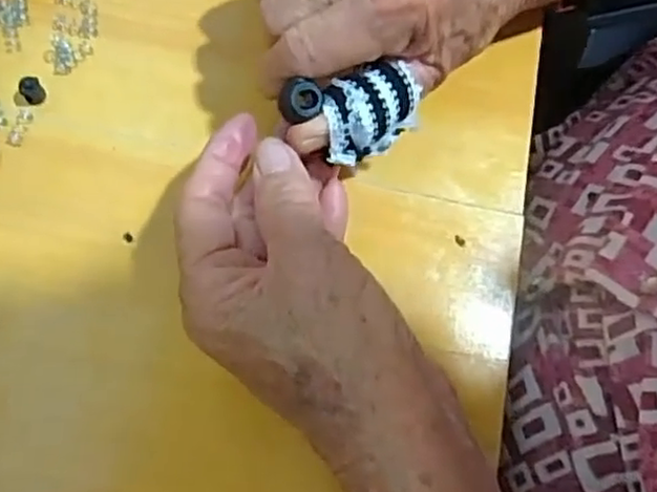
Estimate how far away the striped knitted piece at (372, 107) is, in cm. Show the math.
Edge pixels: (369, 63), (369, 159)
Physical span ~ 3.8 cm
Span in pixels = 159 - 63 = 96 px
Focal length ~ 700 px
Distance from the camera = focal length * physical span / span in pixels = 700 * 3.8 / 96 = 27.7 cm
